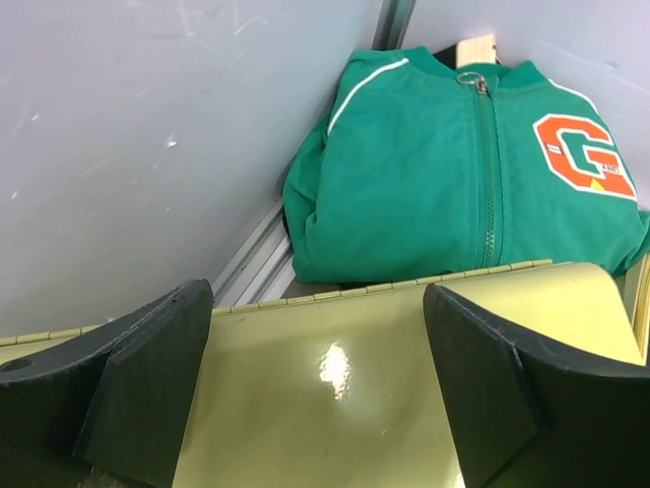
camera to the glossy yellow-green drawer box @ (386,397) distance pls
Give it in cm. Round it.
14
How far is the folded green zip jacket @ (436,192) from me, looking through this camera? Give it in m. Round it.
0.31
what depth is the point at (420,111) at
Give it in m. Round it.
0.34
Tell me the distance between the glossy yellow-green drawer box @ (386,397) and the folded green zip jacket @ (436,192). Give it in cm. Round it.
20
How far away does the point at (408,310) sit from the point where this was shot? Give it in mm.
153
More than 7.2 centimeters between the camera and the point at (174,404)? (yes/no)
Yes
